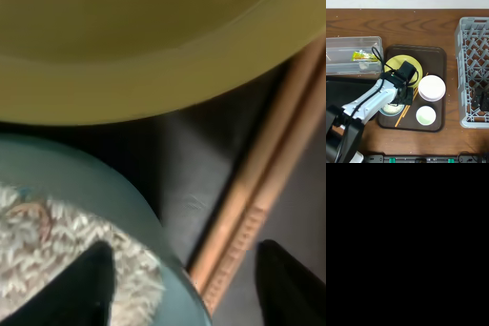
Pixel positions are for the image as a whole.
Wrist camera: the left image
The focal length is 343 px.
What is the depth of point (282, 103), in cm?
10.8
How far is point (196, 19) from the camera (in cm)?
9.4
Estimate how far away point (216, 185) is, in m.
0.121
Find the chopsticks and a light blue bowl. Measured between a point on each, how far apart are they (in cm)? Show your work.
Chopsticks: at (284, 147), depth ≈ 11.3 cm
Light blue bowl: at (53, 158), depth ≈ 9.1 cm
Difference in the image plane ≈ 6.8 cm
Depth difference = 11.3 − 9.1 = 2.2 cm
Straight-line distance = √(difference in the image plane² + depth difference²) = √(6.8² + 2.2²) = 7.1 cm
